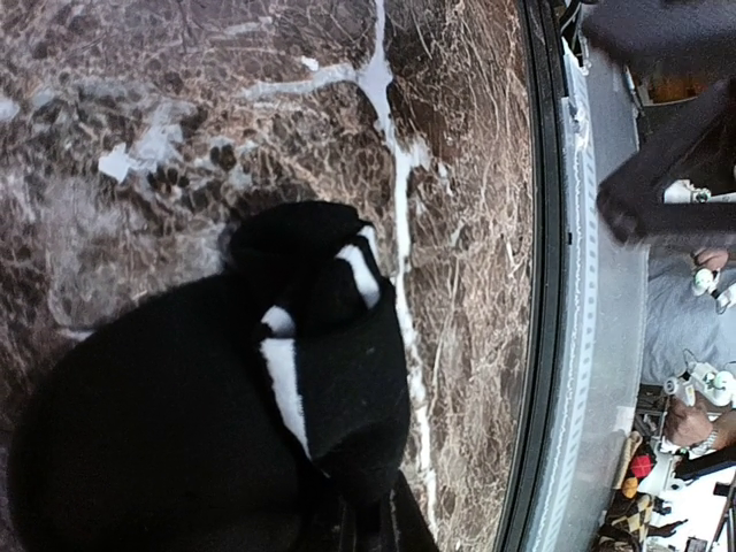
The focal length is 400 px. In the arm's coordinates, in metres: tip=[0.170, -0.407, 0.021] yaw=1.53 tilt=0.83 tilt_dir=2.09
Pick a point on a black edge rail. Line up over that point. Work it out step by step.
Black edge rail: pixel (545, 83)
Where the gripper would land: (345, 475)
Gap right in the picture: about 0.164 m
Gap up in the picture: about 0.172 m
Picture right, in the arm's axes = (cos(yaw), sin(yaw)) = (cos(1.53), sin(1.53)) = (0.041, 0.999)
Picture up, in the arm's axes = (-sin(yaw), cos(yaw)) = (-0.999, 0.041)
Move = gap right * picture right + gap up * picture up = 0.164 * (0.041, 0.999) + 0.172 * (-0.999, 0.041) = (-0.165, 0.171) m
Goal = tip + move = (0.170, -0.407) + (-0.165, 0.171) = (0.005, -0.236) m
Distance to move = sqrt((-0.165)^2 + 0.171^2) = 0.238 m
Lined up before moving (within 0.02 m)? 0.238 >= 0.02, so no
